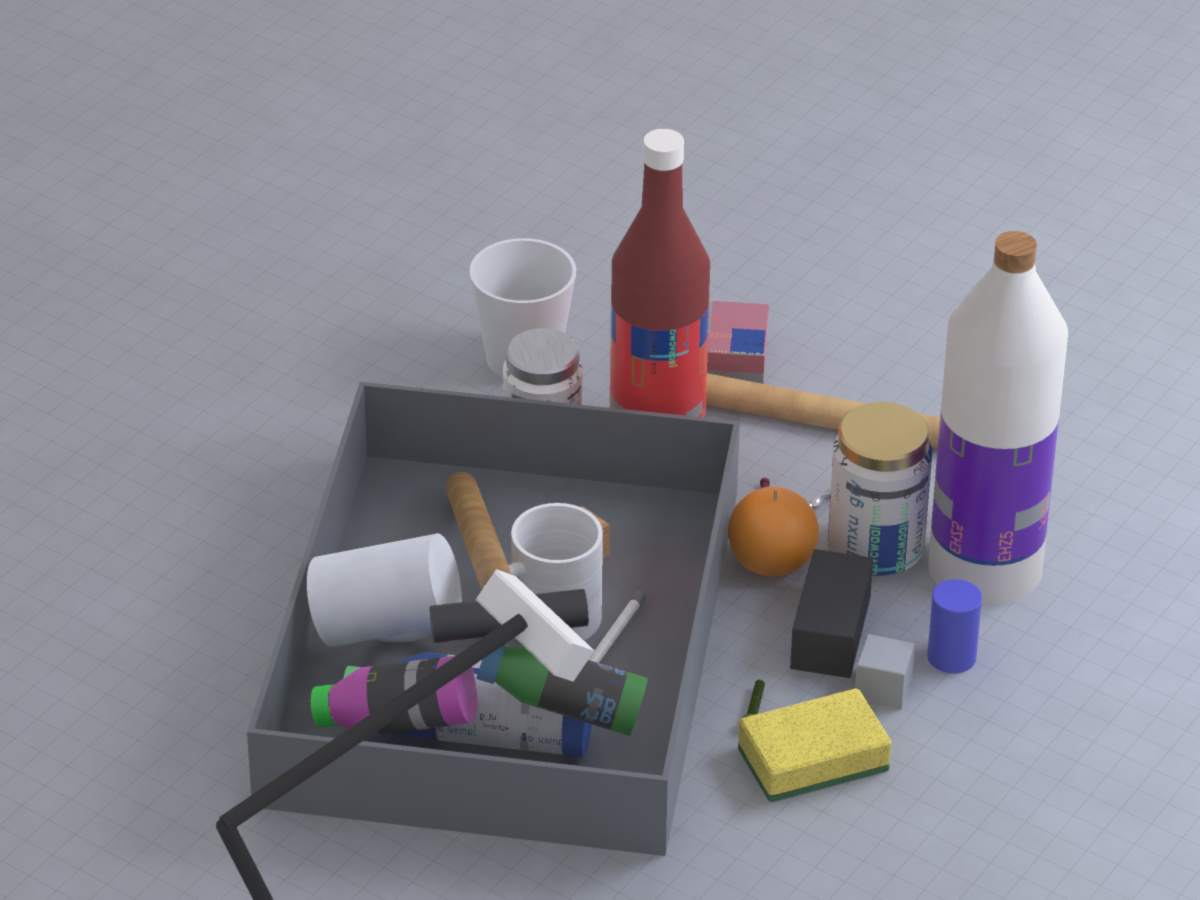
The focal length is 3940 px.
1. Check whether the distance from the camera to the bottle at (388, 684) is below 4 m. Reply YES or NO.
YES
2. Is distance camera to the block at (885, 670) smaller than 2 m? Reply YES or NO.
NO
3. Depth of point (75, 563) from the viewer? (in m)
3.03 m
